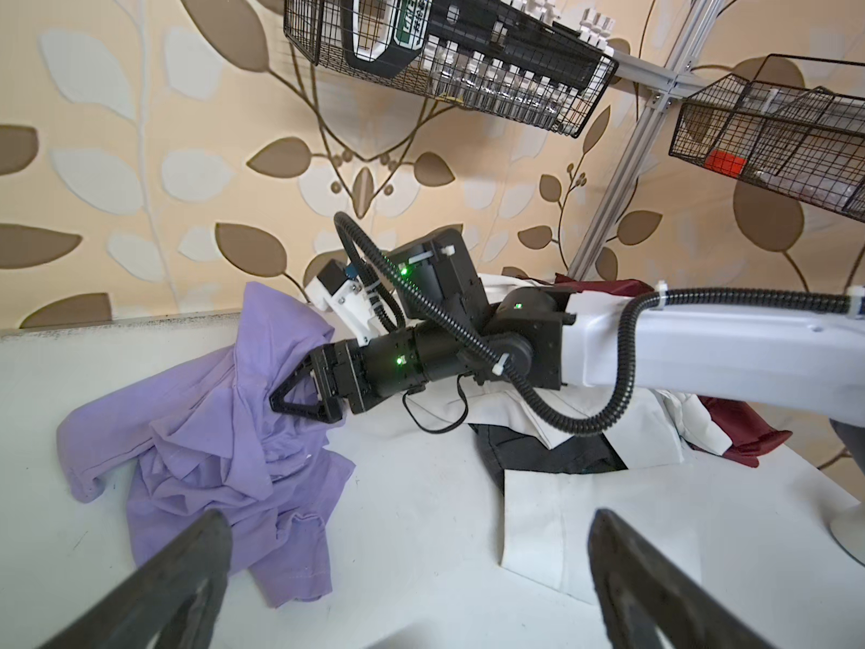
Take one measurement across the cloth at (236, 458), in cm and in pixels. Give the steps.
Actual span ~ 27.2 cm
Endpoints: (171, 369), (331, 588)
Span in the image = sqrt((331 - 171)**2 + (588 - 369)**2) = 271 px
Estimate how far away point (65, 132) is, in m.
0.384
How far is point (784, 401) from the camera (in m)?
0.209
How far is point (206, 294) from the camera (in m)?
0.543
